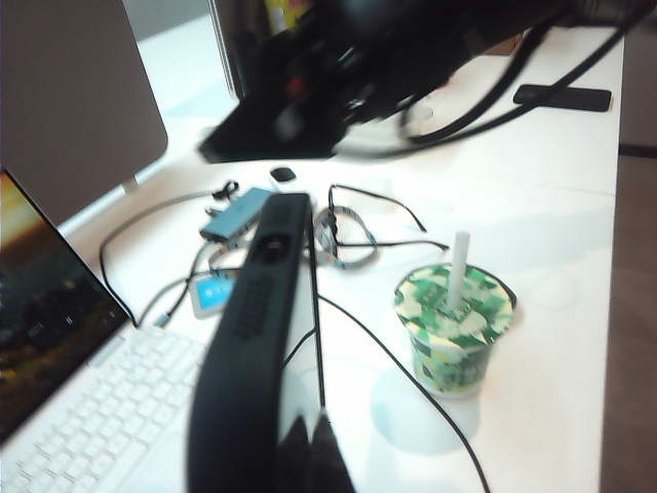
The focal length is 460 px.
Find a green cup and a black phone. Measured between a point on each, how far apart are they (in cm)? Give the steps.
Green cup: pixel (453, 341), depth ~ 34.8 cm
Black phone: pixel (573, 98), depth ~ 86.6 cm
Offset in the image plane ~ 49.3 cm
Depth offset = 86.6 - 34.8 = 51.8 cm
Distance = sqrt(offset in the image plane**2 + depth offset**2) = sqrt(49.3**2 + 51.8**2) = 71.5 cm
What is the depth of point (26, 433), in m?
0.42
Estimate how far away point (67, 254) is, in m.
0.48
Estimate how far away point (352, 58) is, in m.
0.21
